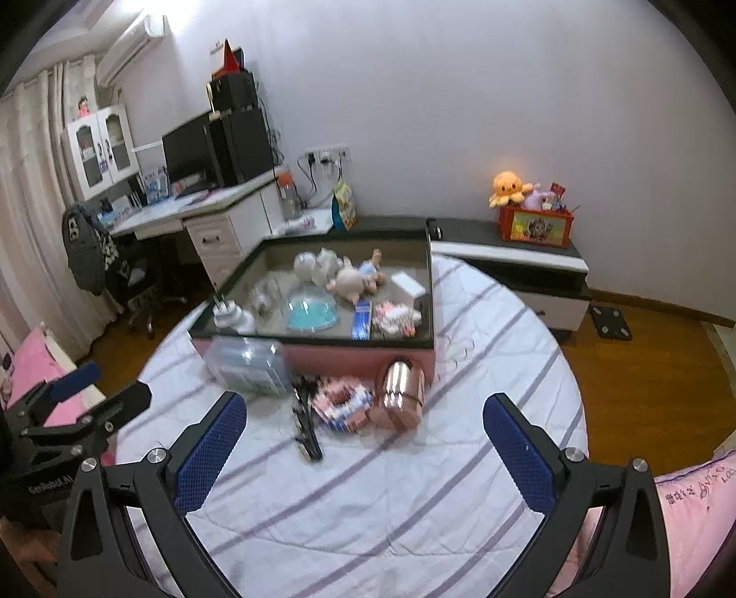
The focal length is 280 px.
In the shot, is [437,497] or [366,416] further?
[366,416]

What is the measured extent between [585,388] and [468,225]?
92.0 centimetres

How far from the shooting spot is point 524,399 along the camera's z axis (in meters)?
0.233

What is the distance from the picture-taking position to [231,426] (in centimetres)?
9.2

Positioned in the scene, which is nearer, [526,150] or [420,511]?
[420,511]

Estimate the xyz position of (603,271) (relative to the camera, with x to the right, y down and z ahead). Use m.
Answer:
(1.377, -0.254, 1.178)

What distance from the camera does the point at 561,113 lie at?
0.789 metres

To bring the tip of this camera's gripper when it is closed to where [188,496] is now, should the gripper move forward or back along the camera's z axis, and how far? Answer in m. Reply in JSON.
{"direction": "back", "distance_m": 0.071}

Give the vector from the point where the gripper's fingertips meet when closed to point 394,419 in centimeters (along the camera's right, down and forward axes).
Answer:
(2.5, 5.1, 9.6)

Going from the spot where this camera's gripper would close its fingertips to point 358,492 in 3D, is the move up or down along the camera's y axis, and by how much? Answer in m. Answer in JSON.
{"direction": "down", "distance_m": 0.105}

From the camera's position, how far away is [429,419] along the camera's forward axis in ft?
0.784

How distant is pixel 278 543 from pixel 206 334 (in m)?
0.230

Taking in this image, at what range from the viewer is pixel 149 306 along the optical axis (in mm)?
1598

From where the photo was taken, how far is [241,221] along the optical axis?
1.112 meters

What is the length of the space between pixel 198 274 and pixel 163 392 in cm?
214.5

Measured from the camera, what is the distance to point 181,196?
4.512 feet

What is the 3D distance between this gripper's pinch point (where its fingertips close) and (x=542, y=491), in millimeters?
89

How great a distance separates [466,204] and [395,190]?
361mm

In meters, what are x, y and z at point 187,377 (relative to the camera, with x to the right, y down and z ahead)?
(-0.224, 0.079, 0.307)

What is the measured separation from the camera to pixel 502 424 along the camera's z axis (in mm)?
88

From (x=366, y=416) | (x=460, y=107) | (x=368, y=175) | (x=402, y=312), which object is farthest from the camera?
(x=368, y=175)

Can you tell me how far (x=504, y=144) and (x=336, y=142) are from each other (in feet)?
2.655

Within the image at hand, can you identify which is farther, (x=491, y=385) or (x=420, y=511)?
(x=491, y=385)

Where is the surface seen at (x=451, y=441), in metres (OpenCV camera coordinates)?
(0.075, 0.108, 0.218)

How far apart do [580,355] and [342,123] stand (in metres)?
1.585

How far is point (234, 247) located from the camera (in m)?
1.134

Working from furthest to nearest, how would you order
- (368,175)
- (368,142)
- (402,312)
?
(368,175) > (368,142) > (402,312)
